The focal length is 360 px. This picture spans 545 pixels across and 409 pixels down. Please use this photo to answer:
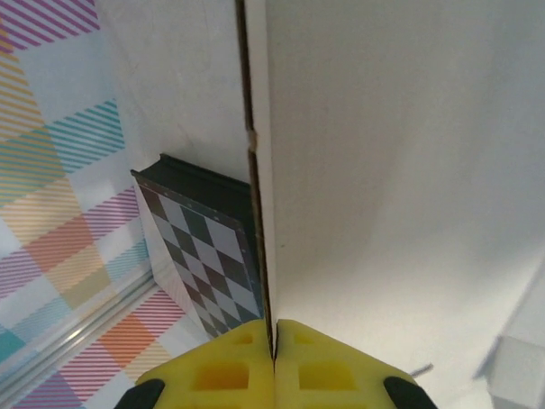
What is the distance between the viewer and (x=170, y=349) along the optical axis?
770mm

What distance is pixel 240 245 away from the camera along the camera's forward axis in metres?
0.306

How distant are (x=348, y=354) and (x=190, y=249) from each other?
0.341 metres

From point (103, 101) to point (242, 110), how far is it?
242mm

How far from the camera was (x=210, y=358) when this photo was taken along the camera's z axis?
2.81 inches

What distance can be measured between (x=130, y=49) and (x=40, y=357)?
66.2cm

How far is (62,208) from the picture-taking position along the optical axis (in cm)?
48.6

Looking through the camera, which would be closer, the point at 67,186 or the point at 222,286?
the point at 222,286

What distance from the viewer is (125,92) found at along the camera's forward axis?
0.385 m

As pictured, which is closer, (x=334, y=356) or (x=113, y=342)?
(x=334, y=356)

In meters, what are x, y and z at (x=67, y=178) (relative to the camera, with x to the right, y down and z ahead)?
(-0.270, -0.034, 0.458)

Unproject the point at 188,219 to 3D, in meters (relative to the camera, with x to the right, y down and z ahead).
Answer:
(-0.084, 0.015, 0.353)

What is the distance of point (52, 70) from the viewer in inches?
13.89

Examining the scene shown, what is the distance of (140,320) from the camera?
79.4 cm

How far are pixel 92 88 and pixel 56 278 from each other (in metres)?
0.350

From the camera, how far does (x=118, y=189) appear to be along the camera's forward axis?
0.549 meters

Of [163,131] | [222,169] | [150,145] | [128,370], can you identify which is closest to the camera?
[222,169]
